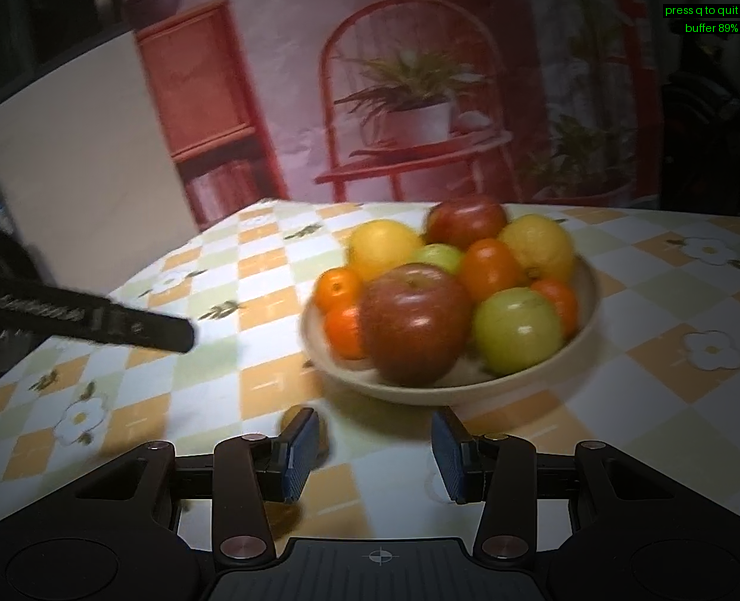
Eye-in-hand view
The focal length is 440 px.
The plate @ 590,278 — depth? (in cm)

Roughly 25.5 cm.

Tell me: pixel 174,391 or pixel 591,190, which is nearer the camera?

Pixel 174,391, it seems.

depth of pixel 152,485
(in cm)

That's 7.1 cm.

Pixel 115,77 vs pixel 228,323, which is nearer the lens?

Pixel 228,323 sits closer.

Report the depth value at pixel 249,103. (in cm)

Approximately 80.9 cm.

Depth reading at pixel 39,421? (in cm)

Close to 29.6 cm.

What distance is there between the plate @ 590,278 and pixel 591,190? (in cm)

Roughly 95.3 cm.

